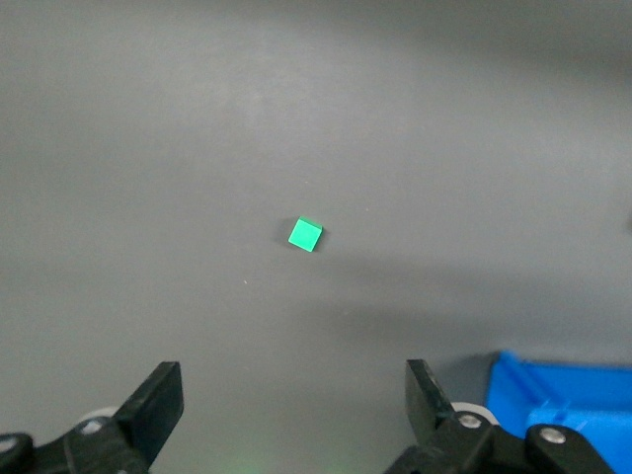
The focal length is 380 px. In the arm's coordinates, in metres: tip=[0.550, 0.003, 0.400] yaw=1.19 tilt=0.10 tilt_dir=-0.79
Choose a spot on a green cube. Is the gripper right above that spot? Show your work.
Green cube: at (306, 234)
Where the gripper would land: (323, 233)
Gap right in the image ≈ -0.022 m
Gap up in the image ≈ 0.004 m
Image right, in the arm's axes = (cos(yaw), sin(yaw)) = (cos(1.19), sin(1.19)) = (0.372, 0.928)
Image up, in the arm's axes = (-sin(yaw), cos(yaw)) = (-0.928, 0.372)
Move = gap right × image right + gap up × image up = -0.022 × (0.372, 0.928) + 0.004 × (-0.928, 0.372) = (-0.012, -0.019) m
Goal = tip + move = (0.550, 0.003) + (-0.012, -0.019) = (0.538, -0.016) m
Distance to move = √((-0.012)² + (-0.019)²) = 0.022 m
Lined up (within 0.02 m)? 0.022 ≥ 0.02, so no
